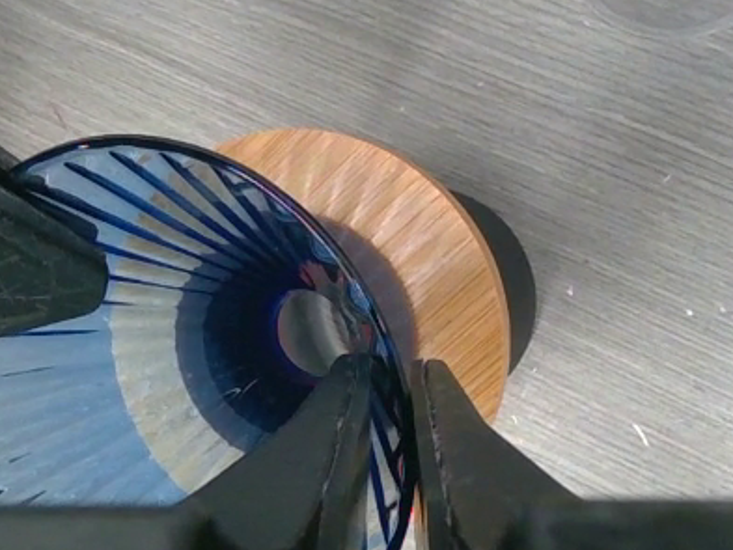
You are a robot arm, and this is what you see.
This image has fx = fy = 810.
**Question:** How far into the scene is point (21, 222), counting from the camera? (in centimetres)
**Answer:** 13.6 centimetres

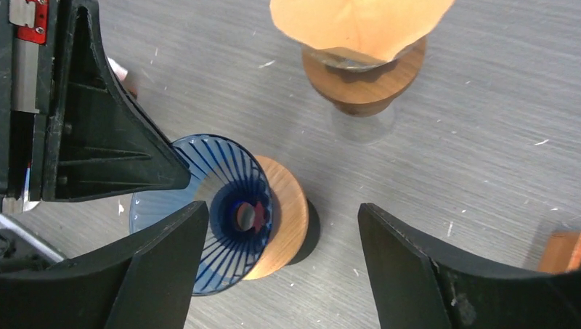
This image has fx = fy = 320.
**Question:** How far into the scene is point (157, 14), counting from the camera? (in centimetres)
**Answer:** 50.4 centimetres

